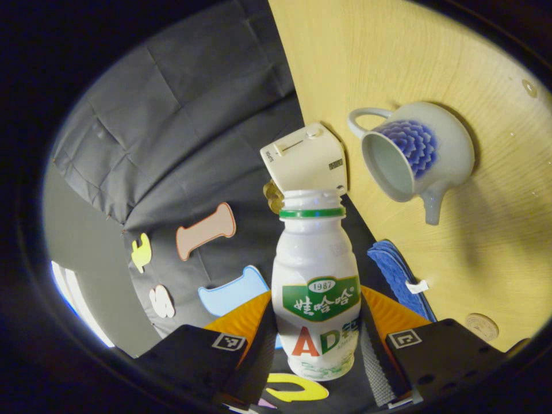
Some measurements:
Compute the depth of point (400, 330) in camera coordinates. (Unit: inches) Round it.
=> 2 in
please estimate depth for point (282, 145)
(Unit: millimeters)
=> 342 mm
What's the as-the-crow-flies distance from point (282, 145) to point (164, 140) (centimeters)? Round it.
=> 55 cm
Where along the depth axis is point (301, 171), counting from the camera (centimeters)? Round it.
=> 35 cm
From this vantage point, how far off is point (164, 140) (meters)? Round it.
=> 0.59 m
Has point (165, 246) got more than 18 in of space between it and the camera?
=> yep
